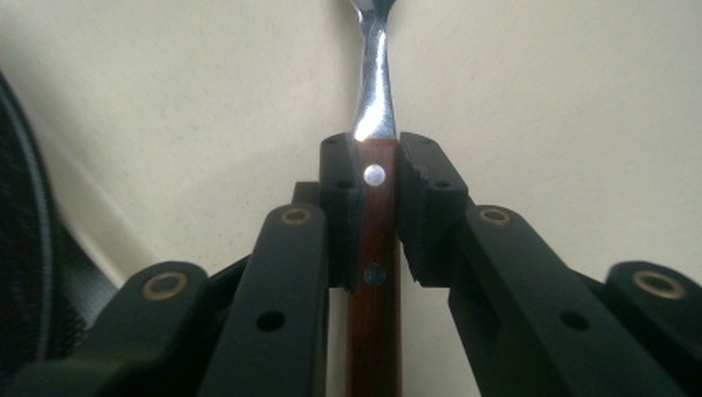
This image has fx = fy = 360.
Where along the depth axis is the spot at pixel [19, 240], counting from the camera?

Estimated at 8.6 cm.

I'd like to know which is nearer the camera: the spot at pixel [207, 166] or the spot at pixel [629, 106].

The closer one is the spot at pixel [207, 166].

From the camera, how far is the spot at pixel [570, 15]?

Roughly 14.6 cm.

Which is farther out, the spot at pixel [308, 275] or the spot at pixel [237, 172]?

The spot at pixel [237, 172], it's more distant.

